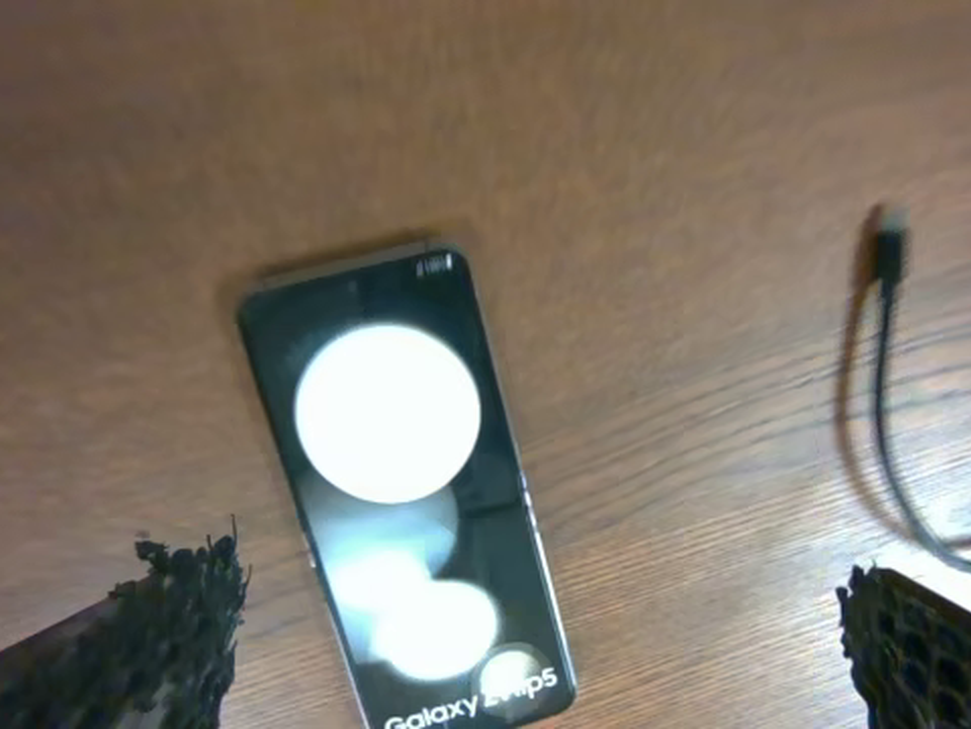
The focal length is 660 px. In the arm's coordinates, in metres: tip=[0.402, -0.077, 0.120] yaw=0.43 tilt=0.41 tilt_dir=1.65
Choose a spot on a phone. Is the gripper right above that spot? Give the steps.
Phone: pixel (429, 531)
Where the gripper would land: (497, 442)
Error right in the image ≈ -0.022 m
Error up in the image ≈ -0.029 m
Image right, in the arm's axes = (cos(yaw), sin(yaw)) = (cos(0.43), sin(0.43)) = (0.909, 0.417)
Image up, in the arm's axes = (-sin(yaw), cos(yaw)) = (-0.417, 0.909)
Move = error right · image right + error up · image up = -0.022 · (0.909, 0.417) + (-0.029) · (-0.417, 0.909) = (-0.008, -0.036) m
New position = tip + move = (0.402, -0.077) + (-0.008, -0.036) = (0.394, -0.113) m
Length of the move = √((-0.008)² + (-0.036)²) = 0.037 m
Lined up (within 0.02 m)? 0.037 ≥ 0.02, so no
